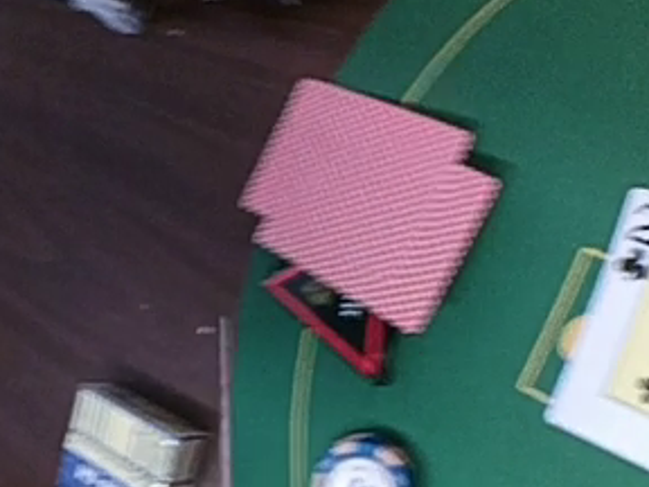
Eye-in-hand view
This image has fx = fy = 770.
**Question:** What is the true 3D distance from point (596,66) to point (163,300)? Round it.
**Answer:** 9 inches

**Question:** How far back from the lens is point (287,386)? Round it.
**Answer:** 12 inches

**Question:** How far do you reckon point (388,102) is from point (294,82)? Round it.
**Answer:** 2 inches

**Question:** What's the additional depth of point (147,235) compared with point (388,102)? Round it.
**Answer:** 2 inches

**Question:** Which is farther out, point (294,82) or point (598,131)?
**Answer:** point (294,82)

